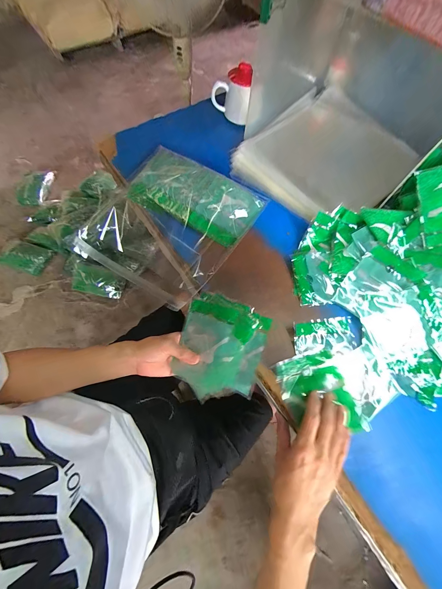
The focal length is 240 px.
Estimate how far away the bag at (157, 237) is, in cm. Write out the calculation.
Endpoints: (212, 169), (124, 280)
Actual span ≈ 29.9 cm
Span in pixels = √((212 - 124)² + (280 - 169)²) = 142 px
Distance from the camera = focal length × actual span / span in pixels = 240 × 29.9 / 142 = 50.5 cm
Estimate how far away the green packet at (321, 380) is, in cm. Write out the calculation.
Endpoints: (321, 350), (356, 432)
Actual span ≈ 14.6 cm
Span in pixels = √((356 - 321)² + (432 - 350)²) = 89 px
Distance from the camera = focal length × actual span / span in pixels = 240 × 14.6 / 89 = 39.4 cm
